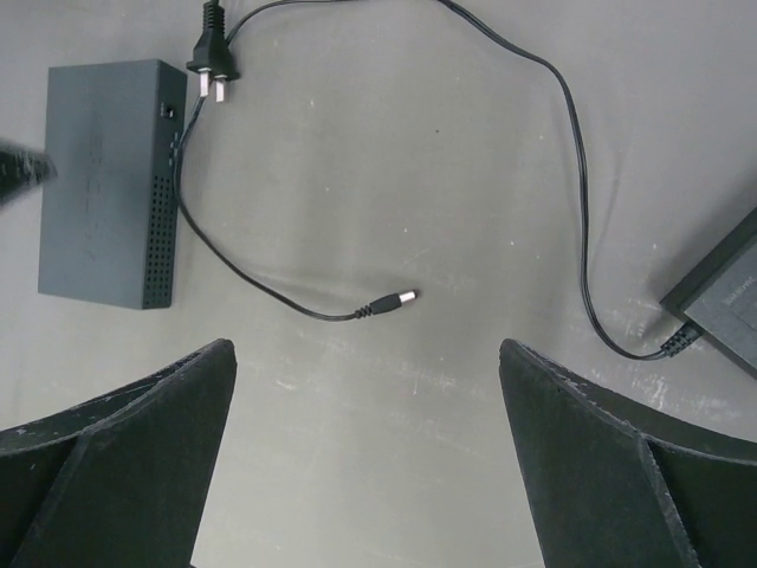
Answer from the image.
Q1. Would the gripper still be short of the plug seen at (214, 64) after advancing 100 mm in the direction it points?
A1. yes

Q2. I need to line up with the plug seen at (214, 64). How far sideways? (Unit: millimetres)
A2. 96 mm to the left

